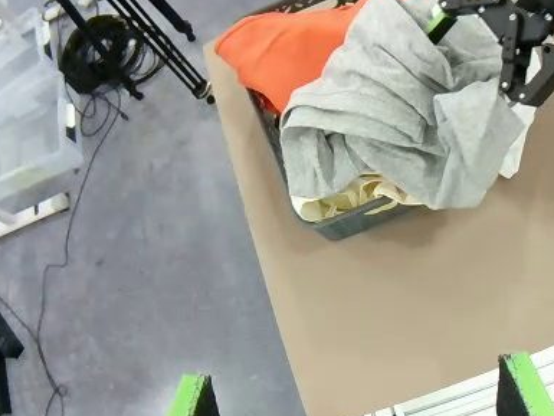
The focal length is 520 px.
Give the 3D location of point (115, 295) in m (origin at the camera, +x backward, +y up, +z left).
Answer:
(-1.707, -0.294, 0.553)

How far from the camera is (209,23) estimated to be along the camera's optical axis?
6.244 feet

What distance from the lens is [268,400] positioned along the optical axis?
58.83 inches

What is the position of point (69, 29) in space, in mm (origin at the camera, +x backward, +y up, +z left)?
(-2117, 788, 938)

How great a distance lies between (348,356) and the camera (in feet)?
2.06

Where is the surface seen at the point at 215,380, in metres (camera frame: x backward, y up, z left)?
(-1.549, -0.530, 0.199)

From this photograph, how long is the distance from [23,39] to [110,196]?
0.93m

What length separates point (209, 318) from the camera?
1603 millimetres

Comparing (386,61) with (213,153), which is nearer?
(386,61)

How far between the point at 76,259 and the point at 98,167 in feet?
1.13

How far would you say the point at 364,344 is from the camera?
0.63 meters

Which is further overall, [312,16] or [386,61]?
[312,16]

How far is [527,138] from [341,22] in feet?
1.00

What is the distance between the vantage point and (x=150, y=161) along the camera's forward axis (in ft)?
5.91

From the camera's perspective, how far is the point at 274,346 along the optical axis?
1.53 metres

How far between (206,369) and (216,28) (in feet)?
4.00

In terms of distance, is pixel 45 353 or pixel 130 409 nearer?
pixel 130 409

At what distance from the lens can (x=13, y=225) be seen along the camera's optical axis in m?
1.85

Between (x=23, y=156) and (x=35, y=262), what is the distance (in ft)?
1.45

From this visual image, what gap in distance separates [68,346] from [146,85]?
3.248ft

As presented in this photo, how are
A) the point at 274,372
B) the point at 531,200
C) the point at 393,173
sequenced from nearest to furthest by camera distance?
1. the point at 393,173
2. the point at 531,200
3. the point at 274,372

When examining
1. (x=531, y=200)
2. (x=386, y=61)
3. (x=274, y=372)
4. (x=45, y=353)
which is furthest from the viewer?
(x=45, y=353)

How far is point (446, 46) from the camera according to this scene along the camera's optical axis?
0.49 m
